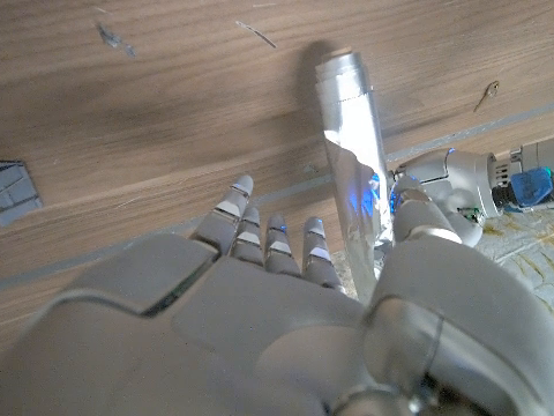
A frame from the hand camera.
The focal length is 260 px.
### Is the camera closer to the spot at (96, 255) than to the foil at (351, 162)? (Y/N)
N

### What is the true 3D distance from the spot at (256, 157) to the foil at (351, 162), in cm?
13.0 cm

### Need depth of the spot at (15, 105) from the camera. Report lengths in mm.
226 mm

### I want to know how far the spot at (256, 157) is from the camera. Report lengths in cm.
32.5 cm

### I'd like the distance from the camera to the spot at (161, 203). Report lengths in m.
0.338 m

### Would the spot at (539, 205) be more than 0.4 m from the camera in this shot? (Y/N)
N

